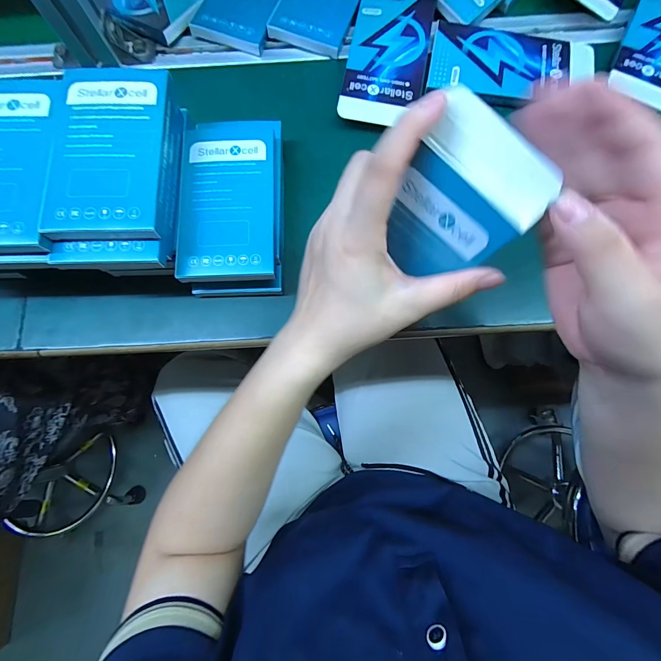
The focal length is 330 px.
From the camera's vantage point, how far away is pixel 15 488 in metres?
0.497

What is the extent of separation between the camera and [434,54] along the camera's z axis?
0.332m

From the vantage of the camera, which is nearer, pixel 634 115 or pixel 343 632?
pixel 634 115

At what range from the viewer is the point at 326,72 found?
13.62 inches

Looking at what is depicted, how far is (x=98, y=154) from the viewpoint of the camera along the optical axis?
23.6 centimetres

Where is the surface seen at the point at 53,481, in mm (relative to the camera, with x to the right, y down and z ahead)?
(-703, 384, 836)

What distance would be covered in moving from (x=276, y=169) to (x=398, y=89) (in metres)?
0.154

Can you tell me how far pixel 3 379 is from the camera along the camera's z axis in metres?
0.462

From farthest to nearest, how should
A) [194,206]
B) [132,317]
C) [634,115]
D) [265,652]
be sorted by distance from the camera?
[132,317], [194,206], [265,652], [634,115]

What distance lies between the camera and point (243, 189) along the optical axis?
272mm

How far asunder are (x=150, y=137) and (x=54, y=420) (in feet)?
1.629

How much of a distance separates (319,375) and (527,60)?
37.6 cm

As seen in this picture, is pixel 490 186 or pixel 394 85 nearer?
pixel 490 186

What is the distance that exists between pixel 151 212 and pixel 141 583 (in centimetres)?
26.9

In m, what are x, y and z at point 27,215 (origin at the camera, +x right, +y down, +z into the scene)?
(-0.208, -0.079, 0.226)

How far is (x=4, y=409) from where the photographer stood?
1.513ft

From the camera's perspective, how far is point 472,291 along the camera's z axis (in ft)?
0.654

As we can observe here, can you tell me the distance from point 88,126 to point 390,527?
38.1 centimetres

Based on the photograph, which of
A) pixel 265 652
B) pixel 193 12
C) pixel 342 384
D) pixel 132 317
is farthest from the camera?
pixel 342 384

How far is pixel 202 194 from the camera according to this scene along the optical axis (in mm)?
271

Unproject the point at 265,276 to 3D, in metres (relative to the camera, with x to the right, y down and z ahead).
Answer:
(-0.052, -0.043, 0.264)

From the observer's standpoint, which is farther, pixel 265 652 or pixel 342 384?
pixel 342 384

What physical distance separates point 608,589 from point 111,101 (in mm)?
451
